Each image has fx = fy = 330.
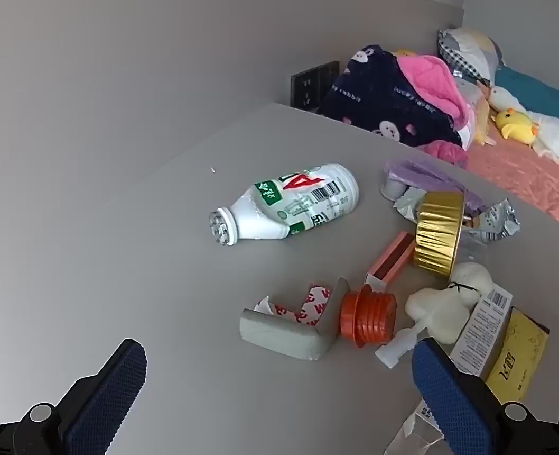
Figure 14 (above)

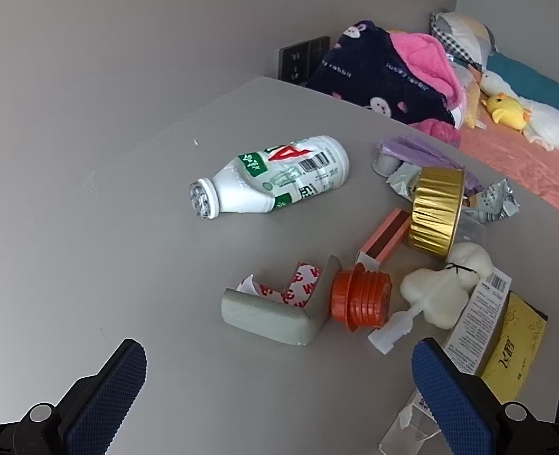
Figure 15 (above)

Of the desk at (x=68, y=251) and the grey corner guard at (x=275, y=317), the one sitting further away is the desk.
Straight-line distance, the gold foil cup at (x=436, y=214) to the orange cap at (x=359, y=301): 8.8 centimetres.
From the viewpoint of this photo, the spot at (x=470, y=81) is 121.2 centimetres away.
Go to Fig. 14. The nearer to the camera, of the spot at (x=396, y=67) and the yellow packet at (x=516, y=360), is the yellow packet at (x=516, y=360).
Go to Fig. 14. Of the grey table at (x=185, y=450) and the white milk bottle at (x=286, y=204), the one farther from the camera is the white milk bottle.
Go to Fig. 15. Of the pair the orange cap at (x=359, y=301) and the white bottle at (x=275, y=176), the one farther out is the white bottle.
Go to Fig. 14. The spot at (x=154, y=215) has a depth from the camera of 31.9 centimetres.
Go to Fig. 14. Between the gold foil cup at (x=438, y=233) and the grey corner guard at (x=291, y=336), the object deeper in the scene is the gold foil cup.
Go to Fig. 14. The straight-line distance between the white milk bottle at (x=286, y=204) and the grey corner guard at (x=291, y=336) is 12.6 centimetres.
